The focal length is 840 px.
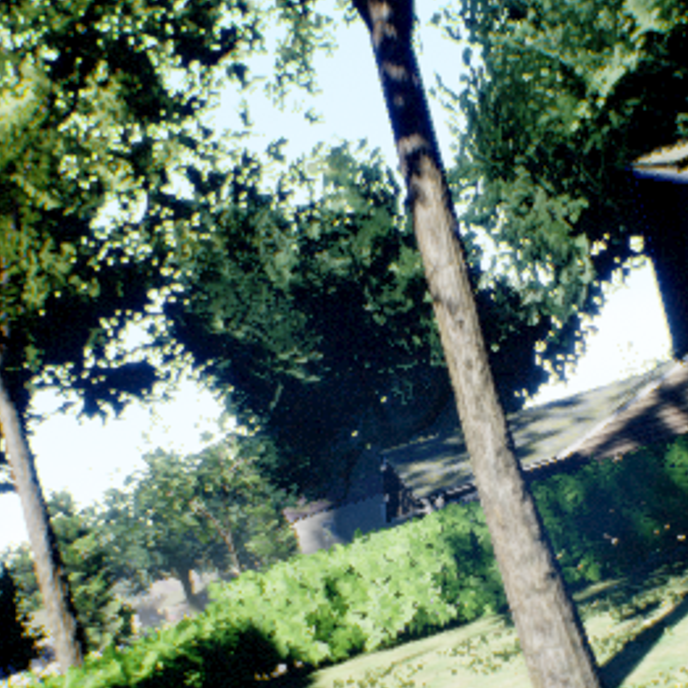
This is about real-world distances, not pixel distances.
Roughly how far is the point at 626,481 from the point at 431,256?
11840 mm

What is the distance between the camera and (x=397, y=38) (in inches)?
433

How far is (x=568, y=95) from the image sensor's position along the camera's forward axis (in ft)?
90.0

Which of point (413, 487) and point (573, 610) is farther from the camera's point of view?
point (413, 487)

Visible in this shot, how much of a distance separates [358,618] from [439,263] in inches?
508

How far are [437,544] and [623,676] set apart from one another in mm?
10583

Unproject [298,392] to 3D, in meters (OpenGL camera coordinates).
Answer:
(-2.77, -3.45, -55.76)

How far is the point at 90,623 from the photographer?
2888 inches

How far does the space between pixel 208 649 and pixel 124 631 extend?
6548cm

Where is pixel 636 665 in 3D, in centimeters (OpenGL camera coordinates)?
(393, -432, -1039)

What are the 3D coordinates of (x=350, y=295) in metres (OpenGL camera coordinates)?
(0.64, 2.63, -52.44)

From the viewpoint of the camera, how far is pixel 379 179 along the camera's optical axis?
5441cm

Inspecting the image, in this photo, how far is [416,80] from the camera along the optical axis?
10921mm

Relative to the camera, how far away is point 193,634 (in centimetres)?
1352

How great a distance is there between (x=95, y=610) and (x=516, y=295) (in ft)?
149

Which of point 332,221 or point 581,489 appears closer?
point 581,489

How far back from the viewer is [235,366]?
168 feet

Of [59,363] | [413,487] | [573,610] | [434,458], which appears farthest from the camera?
[59,363]

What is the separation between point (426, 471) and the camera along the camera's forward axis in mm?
26425

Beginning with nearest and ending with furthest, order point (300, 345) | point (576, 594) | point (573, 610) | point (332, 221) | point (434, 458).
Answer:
point (573, 610)
point (576, 594)
point (434, 458)
point (300, 345)
point (332, 221)

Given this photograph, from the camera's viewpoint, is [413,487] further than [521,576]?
Yes

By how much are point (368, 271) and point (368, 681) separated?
3816cm

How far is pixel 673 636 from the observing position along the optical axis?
37.3 ft
